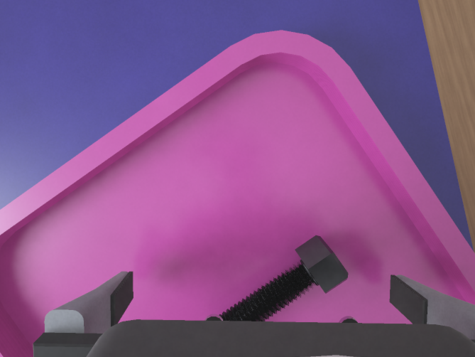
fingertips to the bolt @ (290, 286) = 0.5 in.
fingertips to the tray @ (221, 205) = 1.4 in.
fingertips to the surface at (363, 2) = 4.9 in.
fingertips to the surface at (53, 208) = 3.7 in.
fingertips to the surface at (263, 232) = 0.8 in.
